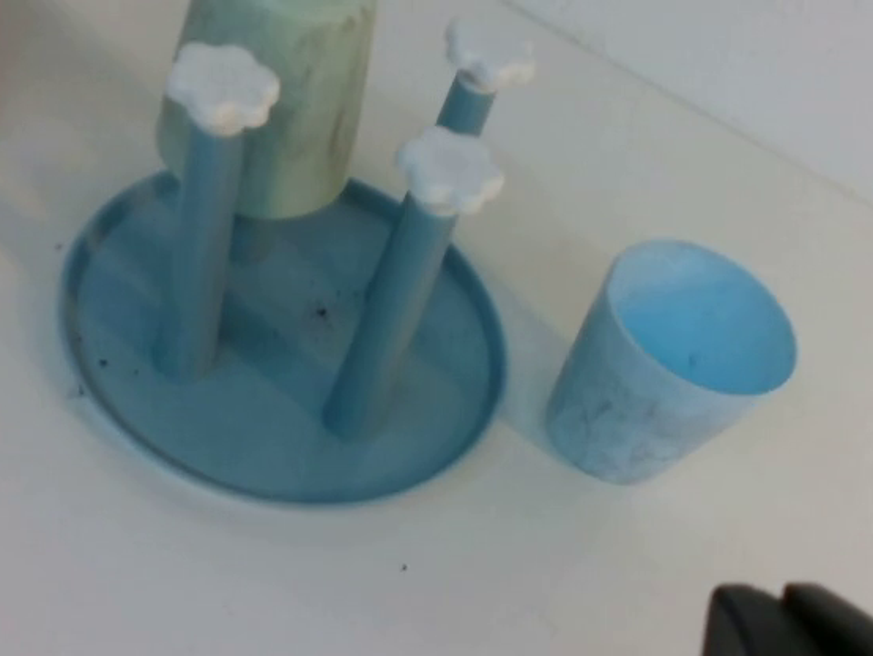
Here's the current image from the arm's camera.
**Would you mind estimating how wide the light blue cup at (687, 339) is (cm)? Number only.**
6.6

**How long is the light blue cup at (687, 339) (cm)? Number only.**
10.1

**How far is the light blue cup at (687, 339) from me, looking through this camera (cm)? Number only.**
40.5

